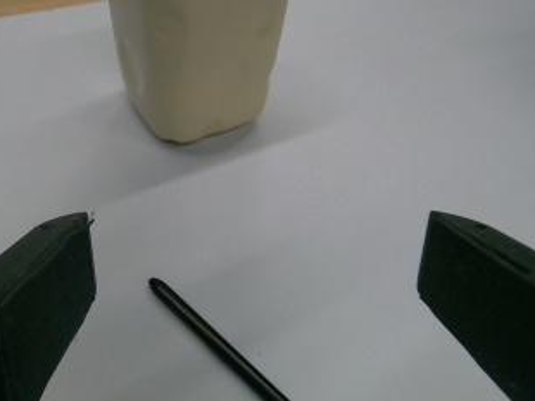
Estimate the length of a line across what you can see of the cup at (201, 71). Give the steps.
True span ≈ 9.3 cm
Opposite edges: (121, 71), (271, 71)
Span in the image = 271 − 121 = 150 px
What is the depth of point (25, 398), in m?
0.067
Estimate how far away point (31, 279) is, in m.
0.068
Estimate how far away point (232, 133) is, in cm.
25.0
